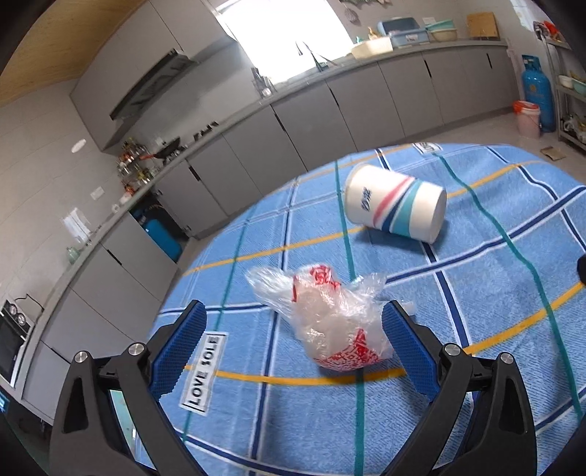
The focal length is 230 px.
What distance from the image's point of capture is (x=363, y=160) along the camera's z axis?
0.358 meters

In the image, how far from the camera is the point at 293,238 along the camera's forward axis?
29.7 centimetres

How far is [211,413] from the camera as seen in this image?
153 mm

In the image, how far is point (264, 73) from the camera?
5.632ft

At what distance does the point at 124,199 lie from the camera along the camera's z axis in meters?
1.671

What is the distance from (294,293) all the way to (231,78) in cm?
233.5

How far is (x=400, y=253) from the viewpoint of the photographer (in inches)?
7.85

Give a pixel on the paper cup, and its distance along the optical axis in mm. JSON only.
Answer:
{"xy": [395, 210], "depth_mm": 183}

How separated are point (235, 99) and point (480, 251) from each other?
232.6 cm

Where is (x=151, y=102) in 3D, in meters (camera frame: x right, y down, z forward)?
(-1.562, -1.514, 1.770)

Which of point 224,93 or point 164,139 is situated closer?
point 224,93

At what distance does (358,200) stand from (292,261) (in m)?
0.107

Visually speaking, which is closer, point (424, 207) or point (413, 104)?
point (424, 207)

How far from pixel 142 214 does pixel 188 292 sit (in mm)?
1938

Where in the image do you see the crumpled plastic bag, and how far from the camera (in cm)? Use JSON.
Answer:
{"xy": [331, 322], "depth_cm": 12.2}

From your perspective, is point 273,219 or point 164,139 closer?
point 273,219

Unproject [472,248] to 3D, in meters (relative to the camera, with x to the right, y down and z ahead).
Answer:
(0.159, 0.007, 0.155)

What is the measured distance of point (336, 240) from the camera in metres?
0.257

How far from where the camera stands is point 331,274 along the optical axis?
0.144 meters
